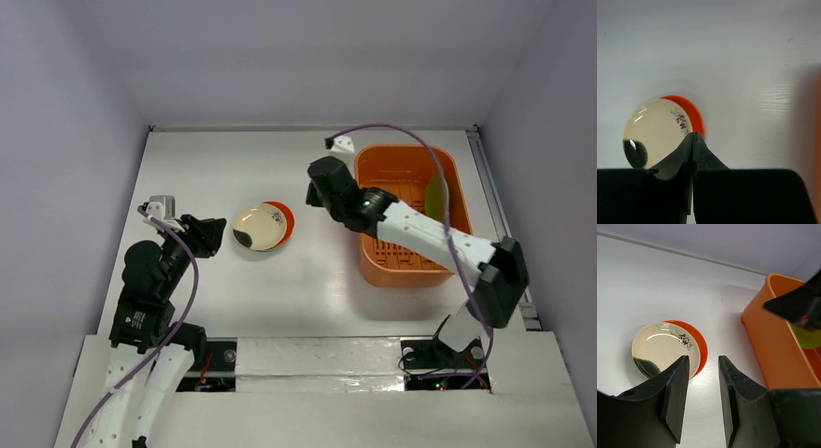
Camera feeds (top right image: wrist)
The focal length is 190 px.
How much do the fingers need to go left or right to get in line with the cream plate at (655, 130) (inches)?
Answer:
left: 3 inches
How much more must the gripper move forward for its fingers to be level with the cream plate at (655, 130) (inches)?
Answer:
around 5 inches
